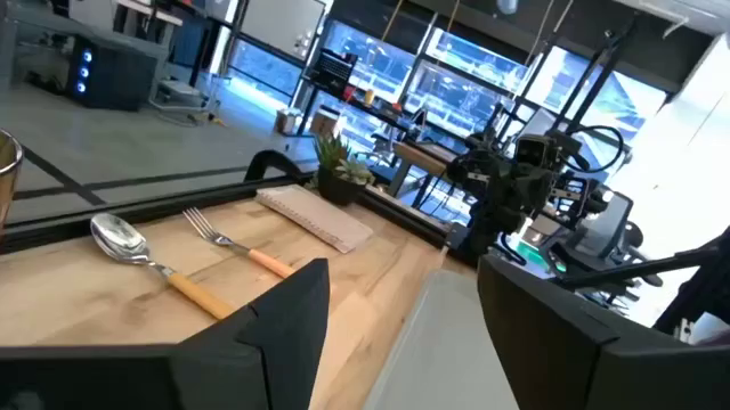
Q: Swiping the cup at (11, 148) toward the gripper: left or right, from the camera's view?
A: Right.
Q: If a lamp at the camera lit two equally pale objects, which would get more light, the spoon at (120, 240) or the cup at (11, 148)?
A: The cup.
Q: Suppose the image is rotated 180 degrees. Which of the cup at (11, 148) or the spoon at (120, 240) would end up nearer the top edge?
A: The spoon.
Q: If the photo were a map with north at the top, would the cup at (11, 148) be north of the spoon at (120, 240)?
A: Yes.
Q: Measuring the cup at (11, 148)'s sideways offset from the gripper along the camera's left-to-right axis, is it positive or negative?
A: Negative.
